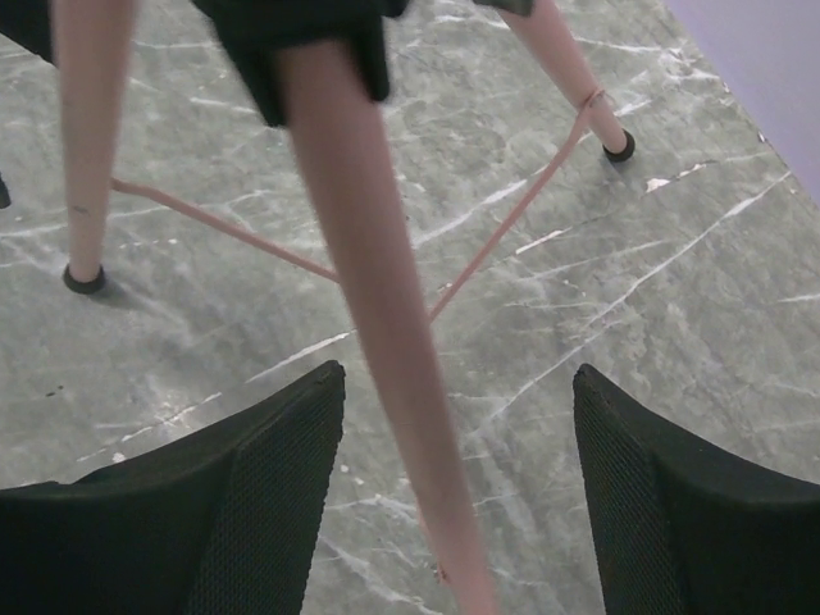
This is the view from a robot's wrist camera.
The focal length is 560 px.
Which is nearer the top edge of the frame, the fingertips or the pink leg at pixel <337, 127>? The pink leg at pixel <337, 127>.
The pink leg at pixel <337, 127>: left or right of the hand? Left.
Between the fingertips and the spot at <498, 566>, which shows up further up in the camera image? The fingertips.
